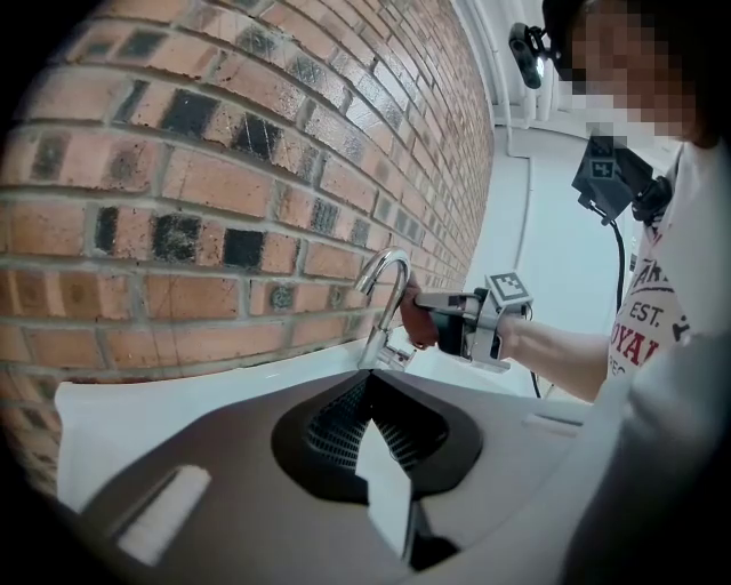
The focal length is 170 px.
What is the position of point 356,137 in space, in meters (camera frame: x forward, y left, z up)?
(0.216, 0.015, 0.238)

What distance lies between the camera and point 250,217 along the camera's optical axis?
0.533 ft

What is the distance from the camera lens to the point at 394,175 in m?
0.310

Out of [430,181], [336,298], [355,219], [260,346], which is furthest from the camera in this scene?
[430,181]

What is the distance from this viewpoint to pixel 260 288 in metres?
0.199

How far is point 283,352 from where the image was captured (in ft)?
0.838

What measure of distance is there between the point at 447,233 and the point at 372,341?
561mm

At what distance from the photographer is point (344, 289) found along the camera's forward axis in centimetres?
31.6

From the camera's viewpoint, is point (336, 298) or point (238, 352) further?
point (336, 298)

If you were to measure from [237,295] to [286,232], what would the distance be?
0.321ft

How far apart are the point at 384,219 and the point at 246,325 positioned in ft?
0.995

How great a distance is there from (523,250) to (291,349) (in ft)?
5.718

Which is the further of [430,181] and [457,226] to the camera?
[457,226]

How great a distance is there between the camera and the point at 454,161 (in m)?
0.509

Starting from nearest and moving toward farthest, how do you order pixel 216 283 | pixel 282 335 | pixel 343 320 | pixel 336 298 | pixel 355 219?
pixel 216 283 < pixel 282 335 < pixel 355 219 < pixel 336 298 < pixel 343 320

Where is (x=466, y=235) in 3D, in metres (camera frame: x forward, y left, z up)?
(0.946, -0.614, 0.334)

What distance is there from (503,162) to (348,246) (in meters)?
1.962

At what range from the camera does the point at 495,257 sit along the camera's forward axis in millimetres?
1268

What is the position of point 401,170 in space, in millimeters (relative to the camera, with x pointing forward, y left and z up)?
(320, -74, 254)

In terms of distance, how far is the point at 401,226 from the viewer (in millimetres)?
388

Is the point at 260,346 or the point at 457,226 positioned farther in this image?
the point at 457,226

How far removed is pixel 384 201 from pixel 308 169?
168mm

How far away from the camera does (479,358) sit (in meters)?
0.212
